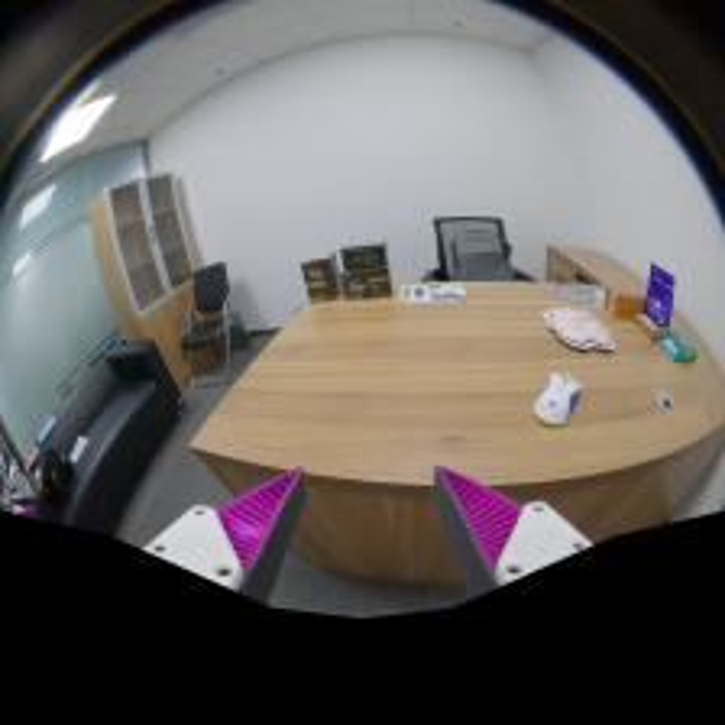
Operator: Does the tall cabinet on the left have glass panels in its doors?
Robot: Yes, it does
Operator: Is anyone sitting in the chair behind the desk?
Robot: No, the chair behind the desk is empty.
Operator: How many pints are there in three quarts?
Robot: There are six pints in three quarts.
Operator: What's the distance from my viewpoint to the spot at [438, 380]?
Robot: 1.6ft.
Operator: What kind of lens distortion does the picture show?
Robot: Curved, fisheye-style distortion
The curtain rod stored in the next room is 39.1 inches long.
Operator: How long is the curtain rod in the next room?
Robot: 39.1 inches
